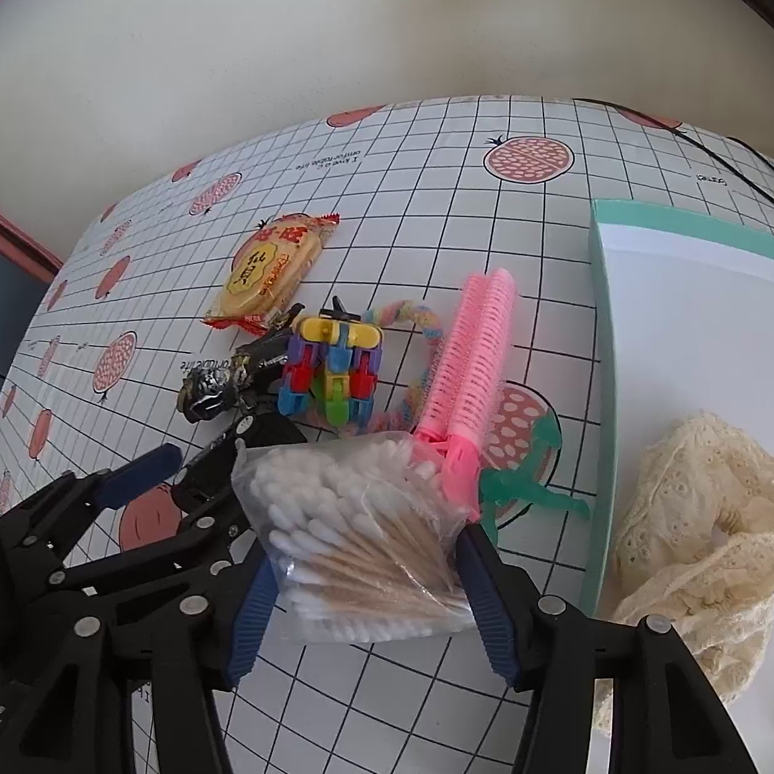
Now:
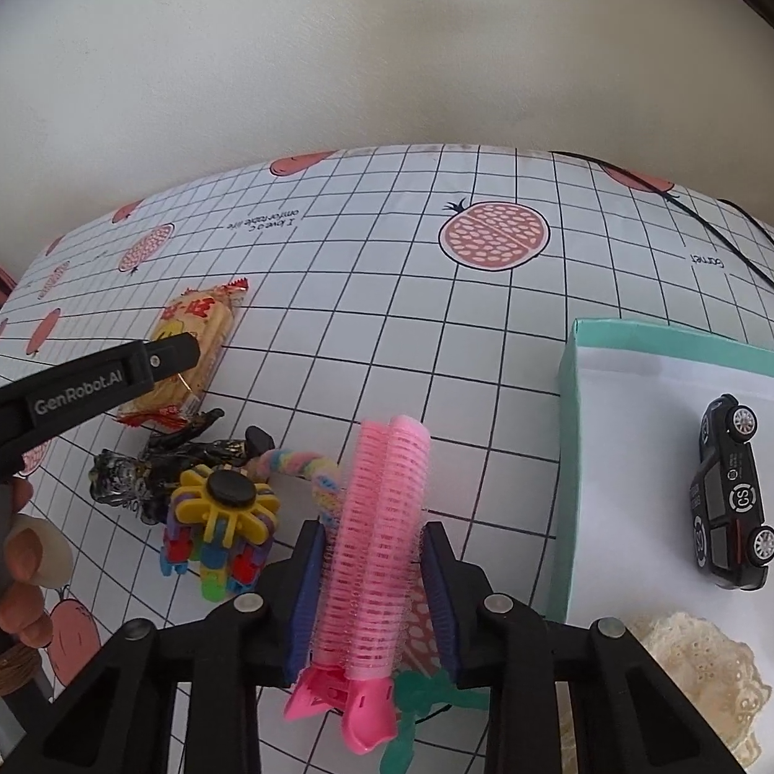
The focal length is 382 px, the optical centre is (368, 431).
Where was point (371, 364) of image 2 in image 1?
[439, 248]
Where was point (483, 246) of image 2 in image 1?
[520, 167]
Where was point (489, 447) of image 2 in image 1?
[539, 298]
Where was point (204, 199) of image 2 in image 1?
[267, 151]
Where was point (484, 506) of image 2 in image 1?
[540, 339]
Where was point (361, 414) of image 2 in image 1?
[434, 280]
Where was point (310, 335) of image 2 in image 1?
[385, 233]
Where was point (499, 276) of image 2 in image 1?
[535, 186]
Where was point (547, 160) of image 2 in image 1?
[569, 105]
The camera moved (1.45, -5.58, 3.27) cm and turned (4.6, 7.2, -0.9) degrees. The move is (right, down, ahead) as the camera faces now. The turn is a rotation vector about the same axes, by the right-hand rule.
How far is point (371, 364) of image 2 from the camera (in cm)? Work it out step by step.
Same point in image 1: (439, 248)
Lens distortion: too large to triangulate
Depth ≈ 17.3 cm
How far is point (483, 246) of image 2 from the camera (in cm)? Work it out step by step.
Same point in image 1: (520, 167)
Lens distortion: too large to triangulate
Depth ≈ 18.7 cm
